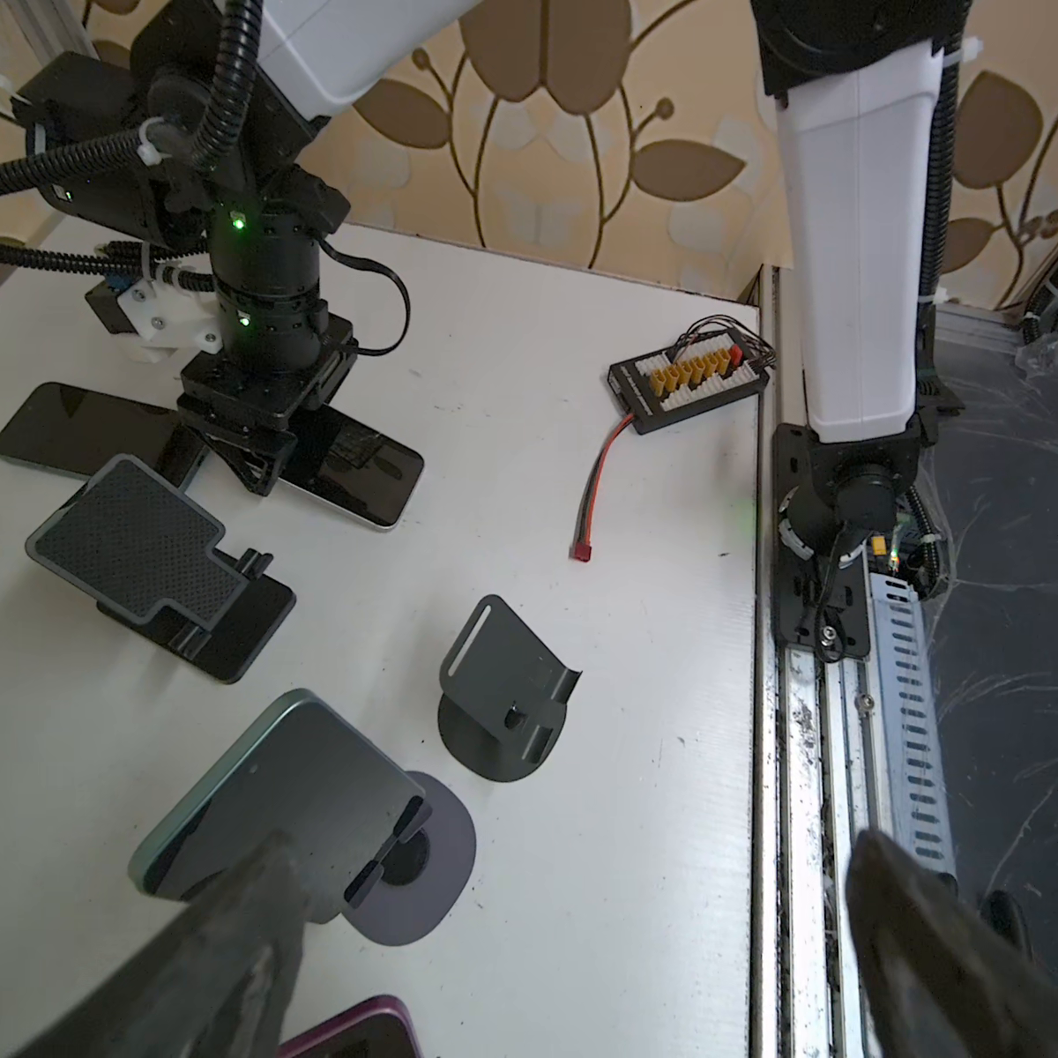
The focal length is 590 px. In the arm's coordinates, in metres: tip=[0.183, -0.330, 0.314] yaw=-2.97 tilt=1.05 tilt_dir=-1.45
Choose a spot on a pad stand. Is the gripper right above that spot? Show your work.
Pad stand: pixel (508, 685)
Going straight down, the gripper lands at: (538, 913)
Offset right in the image ~ -0.022 m
Offset up in the image ~ 0.101 m
Image right, in the arm's axes = (cos(yaw), sin(yaw)) = (cos(-2.97), sin(-2.97)) = (-0.985, -0.171)
Image up, in the arm's axes = (-sin(yaw), cos(yaw)) = (0.171, -0.985)
Move = offset right * image right + offset up * image up = -0.022 * (-0.985, -0.171) + 0.101 * (0.171, -0.985) = (0.039, -0.096) m
Target = tip + move = (0.183, -0.330) + (0.039, -0.096) = (0.222, -0.426) m
Length of the move = sqrt(0.039**2 + (-0.096)**2) = 0.104 m
Lined up (within 0.02 m)? 0.104 >= 0.02, so no
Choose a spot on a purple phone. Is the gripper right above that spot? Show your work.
Purple phone: pixel (384, 1023)
Going straight down, the gripper lands at: (538, 913)
Offset right in the image ~ -0.057 m
Offset up in the image ~ -0.035 m
Image right, in the arm's axes = (cos(yaw), sin(yaw)) = (cos(-2.97), sin(-2.97)) = (-0.985, -0.171)
Image up, in the arm's axes = (-sin(yaw), cos(yaw)) = (0.171, -0.985)
Move = offset right * image right + offset up * image up = -0.057 * (-0.985, -0.171) + (-0.035) * (0.171, -0.985) = (0.050, 0.044) m
Target = tip + move = (0.183, -0.330) + (0.050, 0.044) = (0.233, -0.286) m
Length of the move = sqrt(0.050**2 + 0.044**2) = 0.067 m
Lined up (within 0.02 m)? 0.067 >= 0.02, so no
